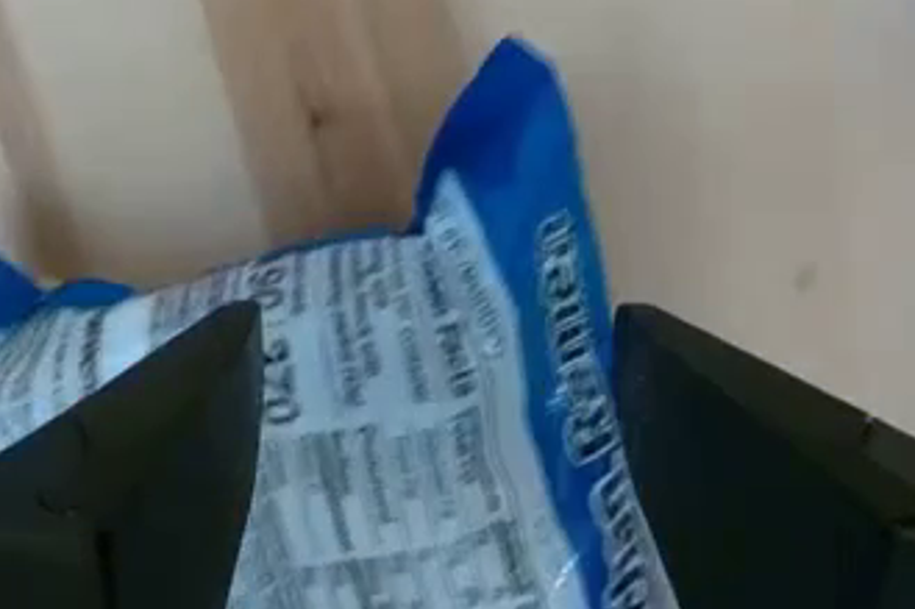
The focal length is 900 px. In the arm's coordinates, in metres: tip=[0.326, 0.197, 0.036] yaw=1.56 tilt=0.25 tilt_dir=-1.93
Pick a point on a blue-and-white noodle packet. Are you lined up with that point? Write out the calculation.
Blue-and-white noodle packet: at (413, 490)
Where the gripper would land: (455, 322)
Error right in the image: about -0.005 m
Error up in the image: about -0.024 m
Image right, in the arm's axes = (cos(yaw), sin(yaw)) = (cos(1.56), sin(1.56)) = (0.011, 1.000)
Image up, in the arm's axes = (-sin(yaw), cos(yaw)) = (-1.000, 0.011)
Move = error right * image right + error up * image up = -0.005 * (0.011, 1.000) + (-0.024) * (-1.000, 0.011) = (0.024, -0.005) m
Target = tip + move = (0.326, 0.197) + (0.024, -0.005) = (0.350, 0.192) m
Length of the move = sqrt(0.024^2 + (-0.005)^2) = 0.025 m
Lined up (within 0.02 m)? 0.025 >= 0.02, so no
